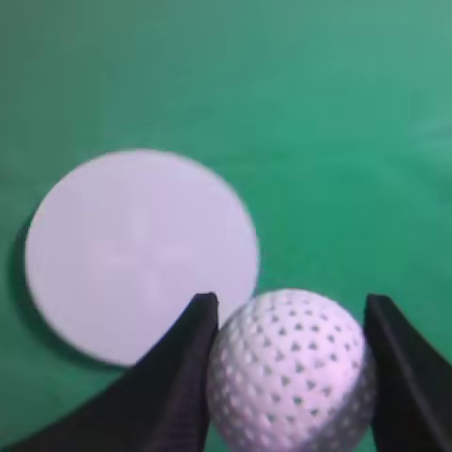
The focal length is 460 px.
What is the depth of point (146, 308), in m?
0.257
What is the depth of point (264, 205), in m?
0.263
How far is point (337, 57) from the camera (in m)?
0.268
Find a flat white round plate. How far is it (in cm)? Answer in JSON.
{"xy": [139, 251], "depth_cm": 25.9}
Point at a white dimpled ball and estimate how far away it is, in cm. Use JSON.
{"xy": [292, 373], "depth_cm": 9.4}
